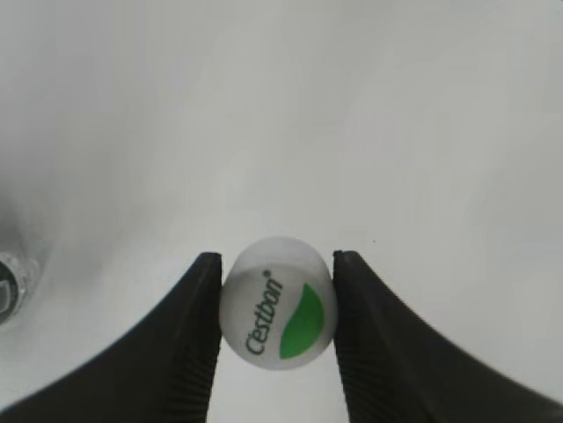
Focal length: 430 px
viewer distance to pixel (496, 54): 0.367 metres.
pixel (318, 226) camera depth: 0.359 metres.
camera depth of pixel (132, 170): 0.347 metres.
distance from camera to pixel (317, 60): 0.355 metres.
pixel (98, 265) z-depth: 0.347 metres.
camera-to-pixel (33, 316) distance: 0.345 metres.
